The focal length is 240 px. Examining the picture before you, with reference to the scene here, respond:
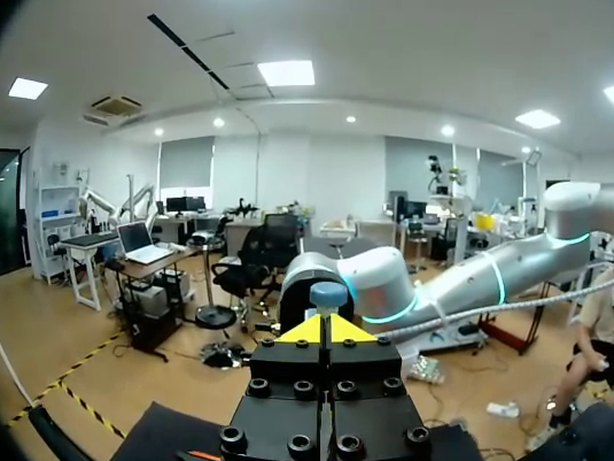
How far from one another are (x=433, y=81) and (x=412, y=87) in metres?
0.34

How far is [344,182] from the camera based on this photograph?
4.82 meters

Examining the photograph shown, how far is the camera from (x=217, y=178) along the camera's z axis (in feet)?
16.44

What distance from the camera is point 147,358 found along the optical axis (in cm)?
140.9

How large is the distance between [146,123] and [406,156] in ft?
16.89

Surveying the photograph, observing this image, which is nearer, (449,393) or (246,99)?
(449,393)

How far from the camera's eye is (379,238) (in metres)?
4.74

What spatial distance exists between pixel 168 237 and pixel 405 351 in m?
5.00

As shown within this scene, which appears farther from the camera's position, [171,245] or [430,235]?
[430,235]

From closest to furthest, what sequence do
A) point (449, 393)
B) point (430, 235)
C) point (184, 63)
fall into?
point (449, 393), point (184, 63), point (430, 235)

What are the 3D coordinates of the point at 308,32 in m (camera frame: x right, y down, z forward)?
(-0.025, -1.678, 1.574)

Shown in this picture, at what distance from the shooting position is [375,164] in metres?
4.76

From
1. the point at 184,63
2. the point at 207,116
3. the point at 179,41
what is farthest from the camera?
the point at 207,116

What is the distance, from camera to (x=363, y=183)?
481.7 cm

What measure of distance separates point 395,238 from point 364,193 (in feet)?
3.64

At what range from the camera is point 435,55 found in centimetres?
162.5

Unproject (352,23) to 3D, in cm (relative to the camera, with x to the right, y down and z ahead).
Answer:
(32.9, -163.9, 138.8)

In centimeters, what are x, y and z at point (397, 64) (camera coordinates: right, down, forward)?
(91.0, -171.8, 197.1)

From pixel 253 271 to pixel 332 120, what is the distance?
3.02 metres

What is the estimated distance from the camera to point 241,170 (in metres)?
4.94

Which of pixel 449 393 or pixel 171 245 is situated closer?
pixel 449 393

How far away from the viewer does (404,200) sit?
447.4 centimetres

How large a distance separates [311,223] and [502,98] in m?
4.06
